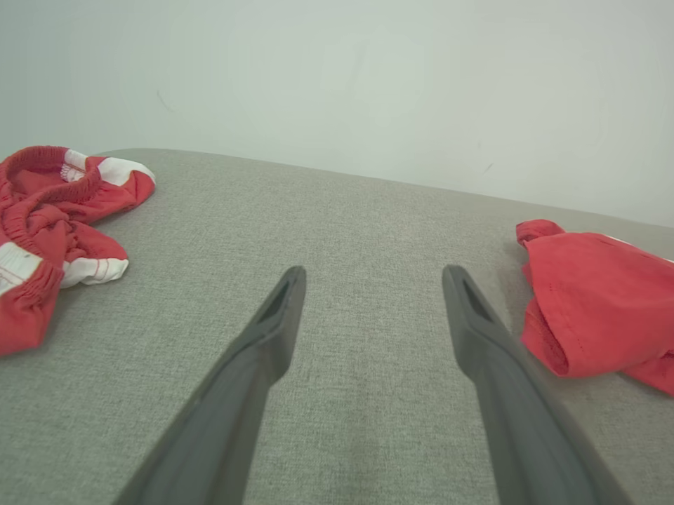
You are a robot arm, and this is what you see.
Input: What distance is there between pixel (599, 186) and pixel (14, 393) in inches? Leave out the unit.
Output: 33.4
Input: What distance is there between pixel (357, 177) and pixel (424, 487) in inches? Leave out the unit.
Output: 14.4
Input: What distance is there between pixel (491, 294) and pixel (439, 221) in inches? Leave out the unit.
Output: 4.5
Input: Who is nearer to the camera, pixel (506, 34) or pixel (491, 294)?
Output: pixel (491, 294)
Input: What's the camera depth reading for pixel (14, 393) in inches? Leave out the unit.
Output: 6.8
Input: closer to camera: pixel (357, 177) or pixel (424, 487)?
Output: pixel (424, 487)
Input: Give me the range from the camera to pixel (599, 186). Give it in inches. Leave out the unit.
Output: 24.4
